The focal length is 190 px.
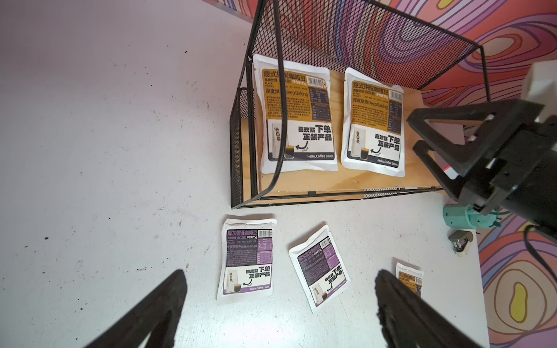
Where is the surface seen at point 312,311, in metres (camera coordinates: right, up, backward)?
(0.062, -0.240, -0.358)

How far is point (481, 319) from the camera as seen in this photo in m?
0.520

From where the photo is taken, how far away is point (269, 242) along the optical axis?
0.341m

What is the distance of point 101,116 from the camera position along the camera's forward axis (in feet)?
0.978

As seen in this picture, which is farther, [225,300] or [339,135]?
[225,300]

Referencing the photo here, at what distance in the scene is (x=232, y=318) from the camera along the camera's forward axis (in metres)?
0.312

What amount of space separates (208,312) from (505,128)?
41.1cm

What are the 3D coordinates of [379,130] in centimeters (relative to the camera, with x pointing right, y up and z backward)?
(12.5, 4.8, -24.4)

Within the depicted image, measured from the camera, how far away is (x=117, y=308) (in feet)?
0.869

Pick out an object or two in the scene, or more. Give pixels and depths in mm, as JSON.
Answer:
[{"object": "teal clip", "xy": [464, 216], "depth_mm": 494}]

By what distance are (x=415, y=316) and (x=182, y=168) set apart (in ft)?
1.100

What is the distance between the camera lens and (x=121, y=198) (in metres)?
0.288

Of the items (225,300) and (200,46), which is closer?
(225,300)

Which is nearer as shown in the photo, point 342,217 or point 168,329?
point 168,329

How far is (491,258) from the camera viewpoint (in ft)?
1.908

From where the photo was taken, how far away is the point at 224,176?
0.348 meters

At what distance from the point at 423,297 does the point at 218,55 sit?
682mm

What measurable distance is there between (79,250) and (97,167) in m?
0.107
